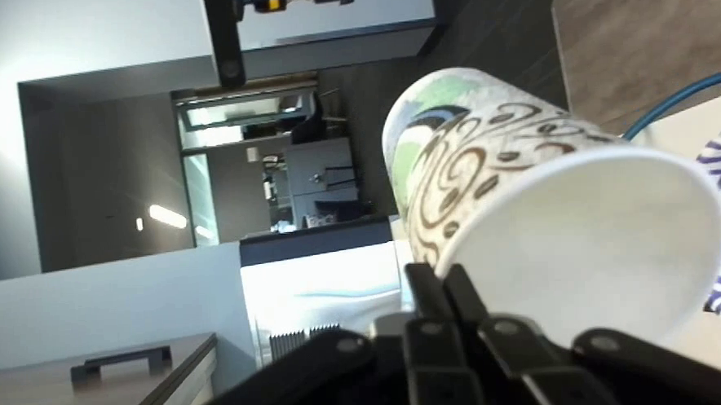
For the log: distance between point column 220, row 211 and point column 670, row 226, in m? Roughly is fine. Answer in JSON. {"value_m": 6.8}
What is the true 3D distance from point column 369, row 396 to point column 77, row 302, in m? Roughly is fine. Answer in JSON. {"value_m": 2.3}
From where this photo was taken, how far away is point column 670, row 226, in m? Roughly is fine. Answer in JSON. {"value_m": 0.2}
